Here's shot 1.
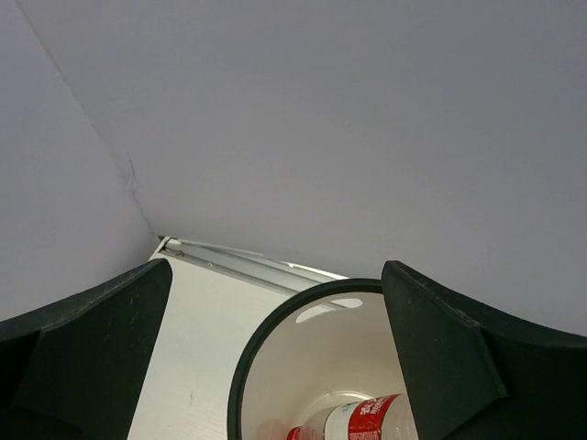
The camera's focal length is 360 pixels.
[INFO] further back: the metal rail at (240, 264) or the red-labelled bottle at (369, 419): the metal rail
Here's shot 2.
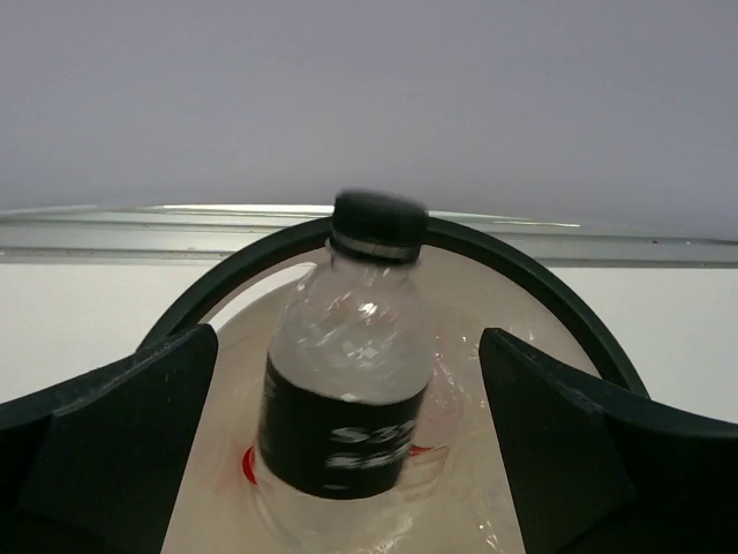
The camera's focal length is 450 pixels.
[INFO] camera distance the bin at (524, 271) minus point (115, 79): -0.11m
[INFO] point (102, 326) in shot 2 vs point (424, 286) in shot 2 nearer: point (424, 286) in shot 2
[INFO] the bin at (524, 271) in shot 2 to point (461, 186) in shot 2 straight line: 0.26m
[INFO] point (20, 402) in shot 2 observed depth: 0.08m
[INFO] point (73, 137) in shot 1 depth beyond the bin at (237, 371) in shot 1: 0.22m
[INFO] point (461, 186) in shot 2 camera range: 0.41m
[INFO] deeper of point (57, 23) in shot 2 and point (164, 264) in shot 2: point (164, 264) in shot 2
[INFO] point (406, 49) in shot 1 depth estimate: 0.28m
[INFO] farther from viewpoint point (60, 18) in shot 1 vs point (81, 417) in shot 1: point (60, 18) in shot 1
